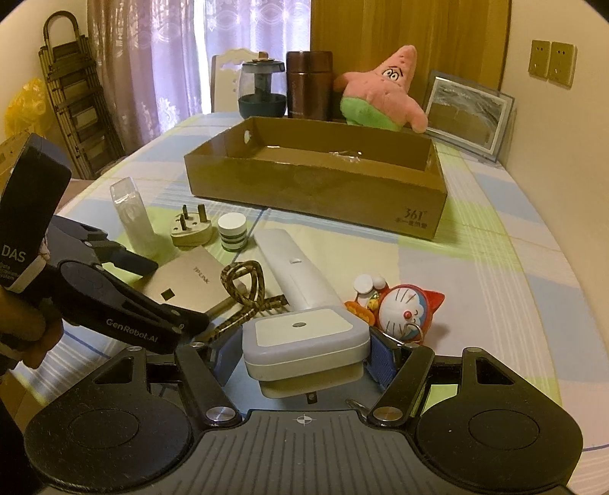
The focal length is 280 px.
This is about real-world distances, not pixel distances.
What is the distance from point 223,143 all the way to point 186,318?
12.76 inches

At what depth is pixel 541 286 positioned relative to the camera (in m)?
0.258

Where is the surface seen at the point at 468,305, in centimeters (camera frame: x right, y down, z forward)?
(16.1, 4.0, 24.4)

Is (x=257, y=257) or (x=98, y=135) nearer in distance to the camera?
(x=257, y=257)

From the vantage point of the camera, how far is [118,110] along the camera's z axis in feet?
5.108

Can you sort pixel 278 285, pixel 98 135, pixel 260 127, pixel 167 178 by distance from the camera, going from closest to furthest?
1. pixel 278 285
2. pixel 167 178
3. pixel 260 127
4. pixel 98 135

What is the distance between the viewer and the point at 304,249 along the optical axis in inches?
11.79

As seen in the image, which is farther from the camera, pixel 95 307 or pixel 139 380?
pixel 95 307

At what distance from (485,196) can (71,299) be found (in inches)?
21.33

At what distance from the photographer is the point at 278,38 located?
46.55 inches

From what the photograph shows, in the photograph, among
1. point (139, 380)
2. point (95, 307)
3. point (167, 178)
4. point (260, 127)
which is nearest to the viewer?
point (139, 380)

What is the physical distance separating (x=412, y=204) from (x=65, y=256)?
1.046 ft

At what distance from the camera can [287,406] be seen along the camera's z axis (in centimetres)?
16.3

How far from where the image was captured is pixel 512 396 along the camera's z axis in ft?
0.176

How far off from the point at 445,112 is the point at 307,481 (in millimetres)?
722

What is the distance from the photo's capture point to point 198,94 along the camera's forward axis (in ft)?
4.669

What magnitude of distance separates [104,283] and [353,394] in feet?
0.593

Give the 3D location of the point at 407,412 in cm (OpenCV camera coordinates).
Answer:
(2.4, 3.5, 5.8)

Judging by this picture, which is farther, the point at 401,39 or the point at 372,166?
the point at 401,39

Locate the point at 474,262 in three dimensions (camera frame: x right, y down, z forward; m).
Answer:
(0.195, -0.001, 0.287)

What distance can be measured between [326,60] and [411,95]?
0.754 ft

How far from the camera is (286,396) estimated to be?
4.55 inches

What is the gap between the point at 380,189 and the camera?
0.292 metres
